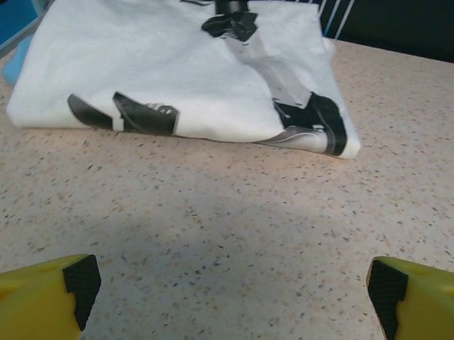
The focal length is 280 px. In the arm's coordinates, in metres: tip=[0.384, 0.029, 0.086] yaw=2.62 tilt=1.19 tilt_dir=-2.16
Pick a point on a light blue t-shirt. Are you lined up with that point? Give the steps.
Light blue t-shirt: at (15, 65)
Going straight down, the gripper lands at: (209, 321)
Error right in the image ~ -0.173 m
Error up in the image ~ 0.176 m
Image right, in the arm's axes = (cos(yaw), sin(yaw)) = (cos(2.62), sin(2.62)) = (-0.867, 0.498)
Image up, in the arm's axes = (-sin(yaw), cos(yaw)) = (-0.498, -0.867)
Move = error right * image right + error up * image up = -0.173 * (-0.867, 0.498) + 0.176 * (-0.498, -0.867) = (0.062, -0.239) m
Target = tip + move = (0.384, 0.029) + (0.062, -0.239) = (0.446, -0.210) m
Distance to move = sqrt(0.062**2 + (-0.239)**2) = 0.247 m
Lined up (within 0.02 m)? 0.247 >= 0.02, so no
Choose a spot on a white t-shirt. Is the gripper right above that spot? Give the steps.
White t-shirt: at (184, 78)
Going straight down, the gripper lands at: (209, 321)
Error right in the image ~ -0.033 m
Error up in the image ~ 0.163 m
Image right, in the arm's axes = (cos(yaw), sin(yaw)) = (cos(2.62), sin(2.62)) = (-0.867, 0.498)
Image up, in the arm's axes = (-sin(yaw), cos(yaw)) = (-0.498, -0.867)
Move = error right * image right + error up * image up = -0.033 * (-0.867, 0.498) + 0.163 * (-0.498, -0.867) = (-0.053, -0.158) m
Target = tip + move = (0.384, 0.029) + (-0.053, -0.158) = (0.331, -0.129) m
Distance to move = sqrt((-0.053)**2 + (-0.158)**2) = 0.167 m
Lined up (within 0.02 m)? 0.167 >= 0.02, so no
